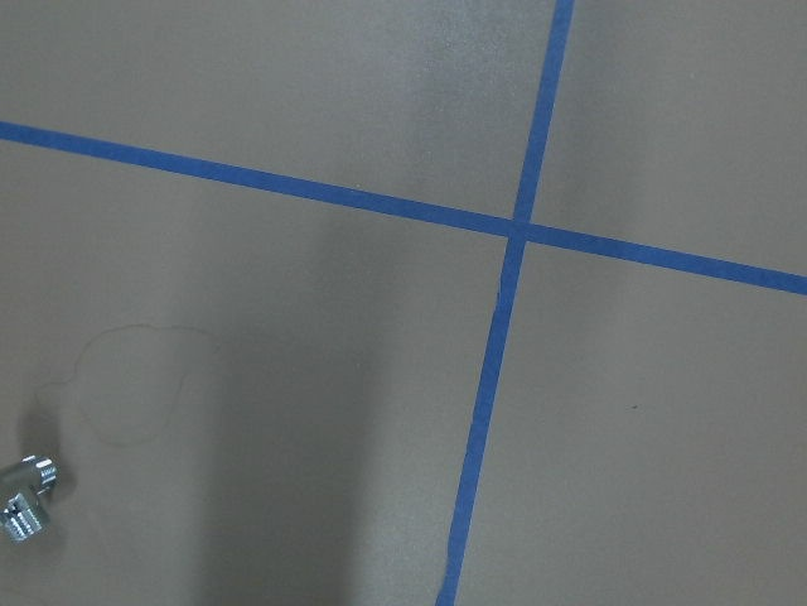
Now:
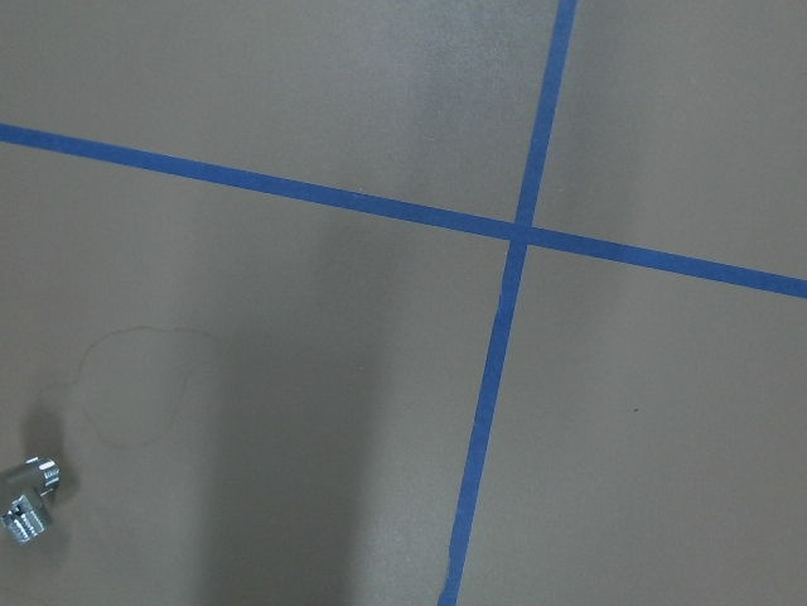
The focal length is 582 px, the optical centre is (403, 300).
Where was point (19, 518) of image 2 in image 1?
[15, 516]
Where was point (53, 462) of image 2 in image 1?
[50, 460]
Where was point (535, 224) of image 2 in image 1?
[533, 220]
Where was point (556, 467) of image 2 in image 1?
[555, 465]
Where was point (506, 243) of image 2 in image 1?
[504, 239]
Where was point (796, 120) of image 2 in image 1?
[796, 116]
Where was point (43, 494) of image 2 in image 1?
[40, 492]
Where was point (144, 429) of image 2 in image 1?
[141, 427]
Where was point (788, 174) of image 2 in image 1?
[788, 170]
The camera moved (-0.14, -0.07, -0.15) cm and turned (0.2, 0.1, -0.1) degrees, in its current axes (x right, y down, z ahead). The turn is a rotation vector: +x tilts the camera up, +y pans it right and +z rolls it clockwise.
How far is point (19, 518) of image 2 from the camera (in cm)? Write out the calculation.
Match in image 1: (15, 516)
Lens distortion: small
Without the rotation = (15, 516) rotated by (-0.2, -0.1, 0.1) degrees = (13, 518)
Parallax in x = 13 - 19 = -6 px, too small to triangulate
Depth by eye ≈ 28.8 cm
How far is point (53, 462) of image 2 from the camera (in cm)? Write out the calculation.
Match in image 1: (50, 460)
Lens distortion: small
Without the rotation = (50, 460) rotated by (-0.2, -0.1, 0.1) degrees = (48, 462)
Parallax in x = 48 - 53 = -5 px, too small to triangulate
Depth by eye ≈ 32.8 cm
